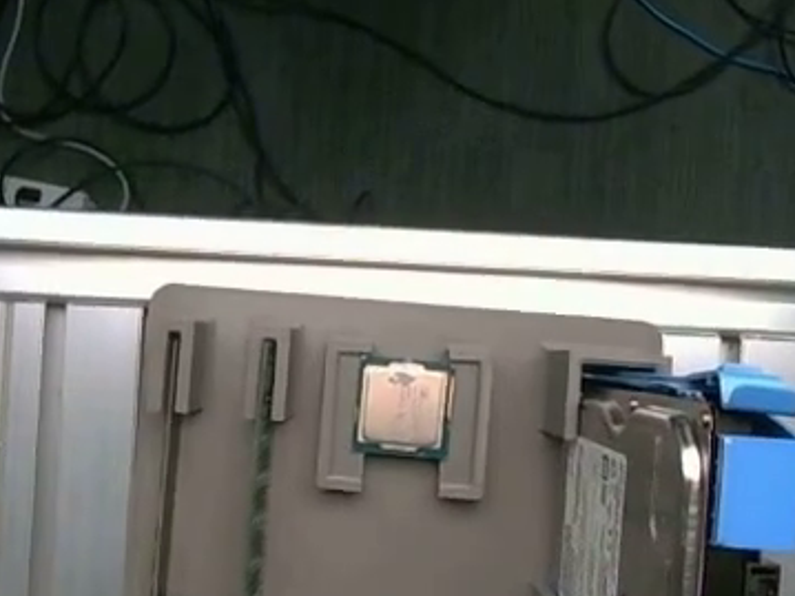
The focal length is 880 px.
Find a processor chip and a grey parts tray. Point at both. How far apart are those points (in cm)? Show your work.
Processor chip: pixel (406, 397), depth: about 33.8 cm
Grey parts tray: pixel (293, 548), depth: about 34.6 cm
Offset in the image plane: about 7.5 cm
Depth offset = 34.6 - 33.8 = 0.8 cm
Distance = sqrt(offset in the image plane^2 + depth offset^2) = sqrt(7.5^2 + 0.8^2) = 7.5 cm
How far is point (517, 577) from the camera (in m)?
0.348
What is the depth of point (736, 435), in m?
0.203
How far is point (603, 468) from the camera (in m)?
0.282
